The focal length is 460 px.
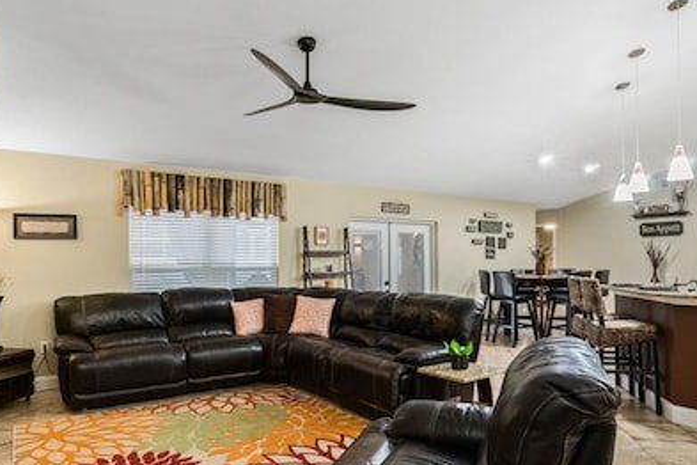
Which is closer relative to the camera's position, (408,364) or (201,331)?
(408,364)

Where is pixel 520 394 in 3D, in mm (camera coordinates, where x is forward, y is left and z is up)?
(1236, -480, -455)

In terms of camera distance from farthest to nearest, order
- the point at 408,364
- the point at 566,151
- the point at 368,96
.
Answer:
the point at 566,151 → the point at 368,96 → the point at 408,364

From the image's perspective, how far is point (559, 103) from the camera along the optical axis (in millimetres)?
4949

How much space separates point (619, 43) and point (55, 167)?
18.0 ft

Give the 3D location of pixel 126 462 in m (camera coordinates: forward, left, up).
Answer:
(2.81, 1.39, -1.45)

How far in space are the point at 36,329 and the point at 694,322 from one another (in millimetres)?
5866

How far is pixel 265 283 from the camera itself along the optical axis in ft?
19.8

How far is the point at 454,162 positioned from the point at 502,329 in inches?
127

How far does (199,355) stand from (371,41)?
3105mm

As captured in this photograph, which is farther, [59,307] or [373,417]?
[59,307]

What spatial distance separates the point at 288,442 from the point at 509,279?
16.3ft

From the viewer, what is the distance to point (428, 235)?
7.83m

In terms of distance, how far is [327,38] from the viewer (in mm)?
3411

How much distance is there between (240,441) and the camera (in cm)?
311

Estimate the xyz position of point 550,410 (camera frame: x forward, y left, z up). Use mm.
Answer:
(1139, -522, -462)

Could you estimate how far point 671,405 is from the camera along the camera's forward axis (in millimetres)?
3377

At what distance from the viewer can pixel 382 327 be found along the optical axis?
447cm

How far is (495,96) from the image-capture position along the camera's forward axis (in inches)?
184

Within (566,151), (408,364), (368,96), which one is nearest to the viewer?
(408,364)

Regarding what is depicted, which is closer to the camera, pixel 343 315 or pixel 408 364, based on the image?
pixel 408 364

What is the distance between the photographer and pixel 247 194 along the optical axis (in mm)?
5856

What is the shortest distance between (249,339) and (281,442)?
5.43 feet
